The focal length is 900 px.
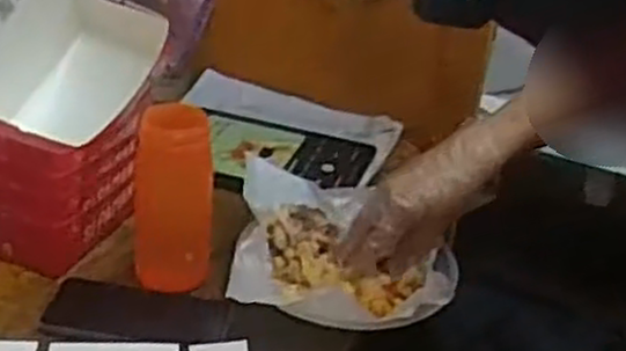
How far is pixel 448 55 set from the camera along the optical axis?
1.123 m

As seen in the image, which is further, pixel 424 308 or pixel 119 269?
pixel 119 269

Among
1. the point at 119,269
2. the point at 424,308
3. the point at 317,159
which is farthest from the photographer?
the point at 317,159

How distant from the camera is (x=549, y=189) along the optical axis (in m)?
1.172

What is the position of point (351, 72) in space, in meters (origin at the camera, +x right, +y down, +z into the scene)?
(0.050, -0.134, 1.174)

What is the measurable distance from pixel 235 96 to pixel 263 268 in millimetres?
419

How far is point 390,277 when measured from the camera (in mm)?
869

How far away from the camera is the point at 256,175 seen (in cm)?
94.8

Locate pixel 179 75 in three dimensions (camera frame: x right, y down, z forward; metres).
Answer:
(-0.182, -0.136, 1.228)

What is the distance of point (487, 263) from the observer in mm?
1147

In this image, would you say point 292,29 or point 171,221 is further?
point 292,29

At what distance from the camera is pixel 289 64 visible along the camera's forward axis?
1.200m

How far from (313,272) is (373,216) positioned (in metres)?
0.079

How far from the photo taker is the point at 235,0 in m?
1.200

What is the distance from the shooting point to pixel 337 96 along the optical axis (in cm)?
119.1

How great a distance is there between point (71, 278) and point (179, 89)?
0.426 metres

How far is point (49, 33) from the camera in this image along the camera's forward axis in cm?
91.2

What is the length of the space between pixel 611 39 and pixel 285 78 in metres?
0.750

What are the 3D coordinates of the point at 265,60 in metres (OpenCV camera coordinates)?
(-0.064, -0.154, 1.210)

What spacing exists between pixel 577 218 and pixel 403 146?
239mm

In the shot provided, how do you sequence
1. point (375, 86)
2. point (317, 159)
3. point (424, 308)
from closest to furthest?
point (424, 308), point (317, 159), point (375, 86)

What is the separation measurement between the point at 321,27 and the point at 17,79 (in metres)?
0.421

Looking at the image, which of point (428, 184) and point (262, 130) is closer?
point (428, 184)
